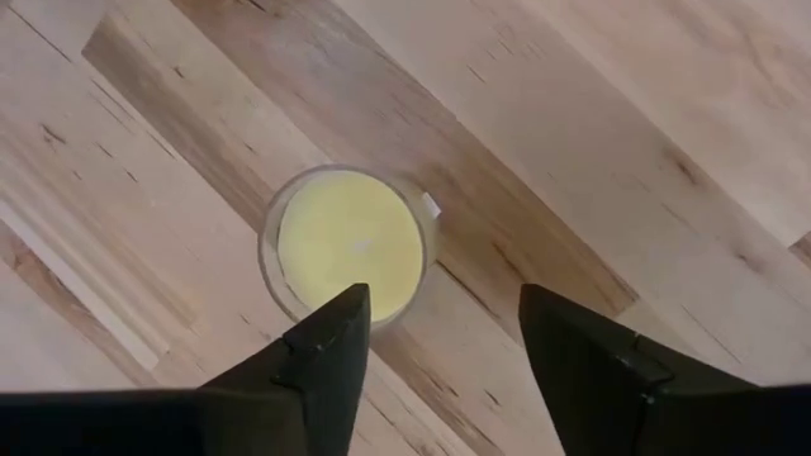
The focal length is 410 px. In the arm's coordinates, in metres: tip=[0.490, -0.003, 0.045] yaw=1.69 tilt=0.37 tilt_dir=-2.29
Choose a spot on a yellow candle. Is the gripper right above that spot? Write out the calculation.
Yellow candle: at (350, 242)
Where the gripper would land: (470, 268)
Gap right in the image ≈ -0.031 m
Gap up in the image ≈ 0.014 m
Image right, in the arm's axes = (cos(yaw), sin(yaw)) = (cos(1.69), sin(1.69)) = (-0.119, 0.993)
Image up, in the arm's axes = (-sin(yaw), cos(yaw)) = (-0.993, -0.119)
Move = gap right · image right + gap up · image up = -0.031 · (-0.119, 0.993) + 0.014 · (-0.993, -0.119) = (-0.010, -0.032) m
Target = tip + move = (0.490, -0.003) + (-0.010, -0.032) = (0.480, -0.035) m
Distance to move = √((-0.010)² + (-0.032)²) = 0.034 m
Lined up (within 0.02 m)? 0.034 ≥ 0.02, so no
